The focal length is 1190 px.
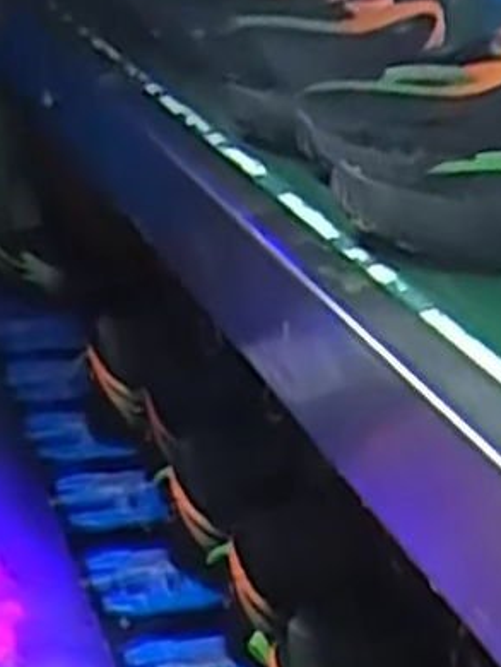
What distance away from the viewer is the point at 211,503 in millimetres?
1046

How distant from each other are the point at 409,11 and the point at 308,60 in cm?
11.0

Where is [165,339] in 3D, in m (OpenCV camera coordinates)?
(-0.099, 0.007, 1.372)

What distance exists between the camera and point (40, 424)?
134.9 centimetres

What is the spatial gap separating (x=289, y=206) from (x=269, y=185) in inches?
2.16

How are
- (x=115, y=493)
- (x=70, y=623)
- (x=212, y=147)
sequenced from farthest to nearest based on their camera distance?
(x=115, y=493), (x=70, y=623), (x=212, y=147)

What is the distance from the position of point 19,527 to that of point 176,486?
0.155 meters

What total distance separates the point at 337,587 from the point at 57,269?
2.670 feet

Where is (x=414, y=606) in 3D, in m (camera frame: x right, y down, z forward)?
(0.110, 0.183, 0.790)

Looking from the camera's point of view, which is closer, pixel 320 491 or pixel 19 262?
pixel 320 491

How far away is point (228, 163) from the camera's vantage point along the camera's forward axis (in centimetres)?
81.7

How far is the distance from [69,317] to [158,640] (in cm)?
58.8

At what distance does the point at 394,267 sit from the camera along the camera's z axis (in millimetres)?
636

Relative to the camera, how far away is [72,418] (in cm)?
136.2

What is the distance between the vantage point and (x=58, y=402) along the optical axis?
54.92 inches

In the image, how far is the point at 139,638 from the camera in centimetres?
102.9

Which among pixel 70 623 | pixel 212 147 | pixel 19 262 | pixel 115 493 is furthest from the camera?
pixel 19 262

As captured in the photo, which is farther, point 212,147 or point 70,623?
point 70,623

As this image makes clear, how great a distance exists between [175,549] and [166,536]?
1.34 inches

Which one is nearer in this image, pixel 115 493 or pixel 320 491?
pixel 320 491

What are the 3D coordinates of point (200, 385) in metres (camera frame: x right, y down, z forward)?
(-0.056, 0.059, 1.342)

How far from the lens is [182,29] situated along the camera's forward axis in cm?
120.3

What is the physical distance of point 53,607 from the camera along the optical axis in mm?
979
